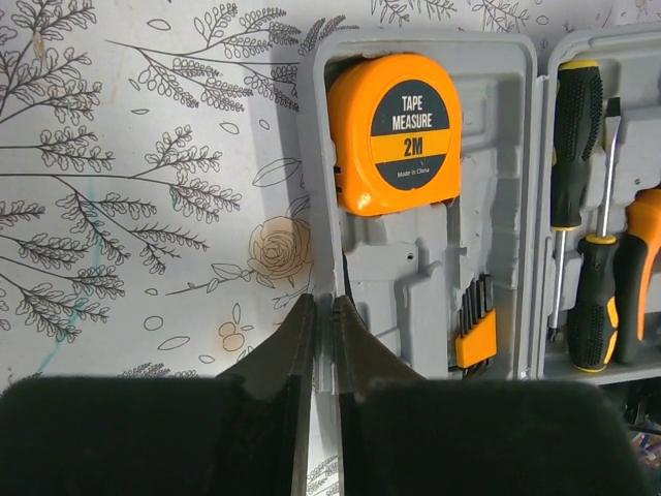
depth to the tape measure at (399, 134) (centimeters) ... 14.7
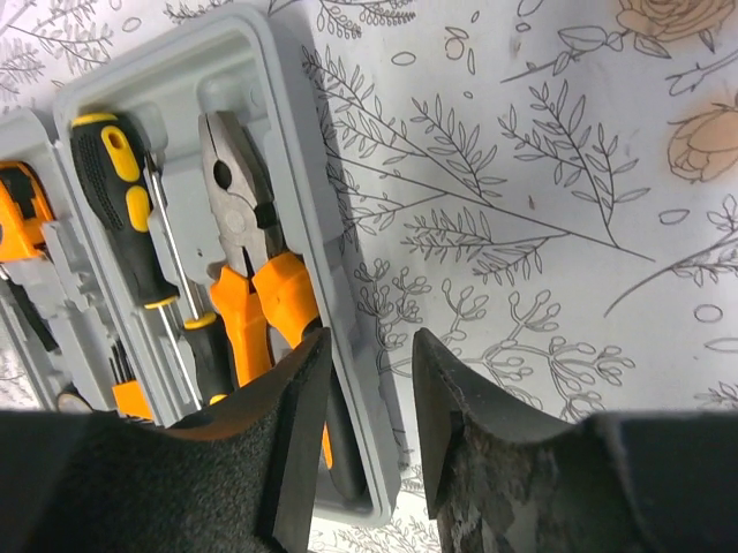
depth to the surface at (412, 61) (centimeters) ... 14.0
